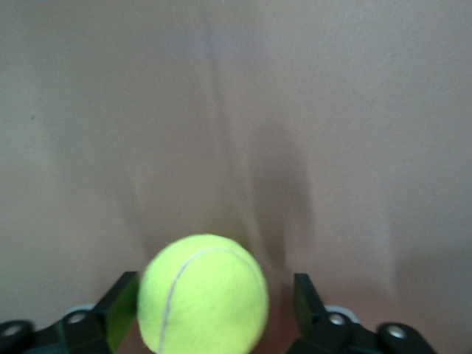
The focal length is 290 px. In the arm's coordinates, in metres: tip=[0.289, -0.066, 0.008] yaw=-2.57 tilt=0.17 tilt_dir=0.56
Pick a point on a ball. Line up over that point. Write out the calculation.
Ball: pixel (202, 293)
Going straight down, the gripper lands at: (219, 282)
Offset right in the picture ≈ 0.001 m
Offset up in the picture ≈ 0.014 m, after correcting for the viewing angle (in raw pixels, the point is below the landing spot)
Picture right, in the arm's axes = (cos(yaw), sin(yaw)) = (cos(-2.57), sin(-2.57)) = (-0.841, -0.541)
Picture up, in the arm's axes = (-sin(yaw), cos(yaw)) = (0.541, -0.841)
Move = offset right · picture right + offset up · picture up = 0.001 · (-0.841, -0.541) + 0.014 · (0.541, -0.841) = (0.007, -0.012) m
Goal = tip + move = (0.289, -0.066) + (0.007, -0.012) = (0.296, -0.078) m
Length of the move = √(0.007² + (-0.012)²) = 0.014 m
Lined up before moving (within 0.02 m)? 0.014 < 0.02, so yes
